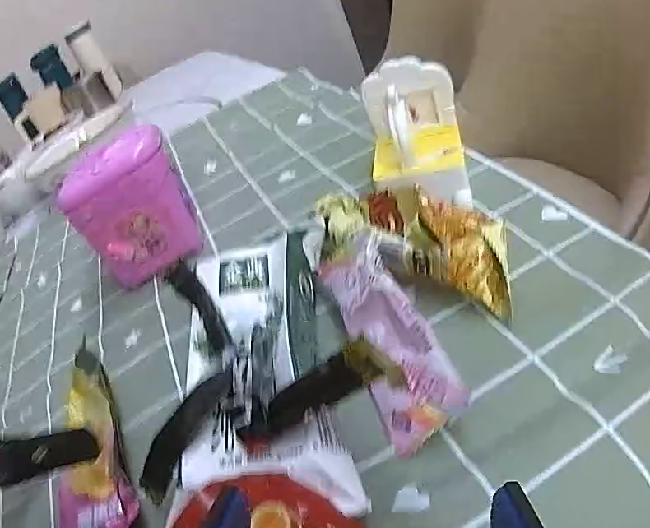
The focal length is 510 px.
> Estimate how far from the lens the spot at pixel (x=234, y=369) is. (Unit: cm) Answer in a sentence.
The spot at pixel (x=234, y=369) sits 20.0 cm from the camera.
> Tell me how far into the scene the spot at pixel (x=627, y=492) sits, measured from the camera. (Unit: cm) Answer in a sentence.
From the lens, the spot at pixel (x=627, y=492) is about 14.1 cm away.
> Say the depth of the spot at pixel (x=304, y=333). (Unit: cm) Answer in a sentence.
Judging by eye, the spot at pixel (x=304, y=333) is 22.1 cm from the camera.
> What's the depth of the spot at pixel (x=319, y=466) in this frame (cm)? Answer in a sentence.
The distance from the camera to the spot at pixel (x=319, y=466) is 16.9 cm.
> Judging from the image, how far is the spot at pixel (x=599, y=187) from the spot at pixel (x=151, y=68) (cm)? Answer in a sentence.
The spot at pixel (x=151, y=68) lies at a distance from the spot at pixel (x=599, y=187) of about 172.4 cm.
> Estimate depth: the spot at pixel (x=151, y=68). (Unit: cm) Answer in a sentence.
Looking through the camera, the spot at pixel (x=151, y=68) is about 188.3 cm away.
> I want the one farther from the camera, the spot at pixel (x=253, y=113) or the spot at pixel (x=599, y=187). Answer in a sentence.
For the spot at pixel (x=253, y=113) versus the spot at pixel (x=599, y=187), the deeper object is the spot at pixel (x=599, y=187).
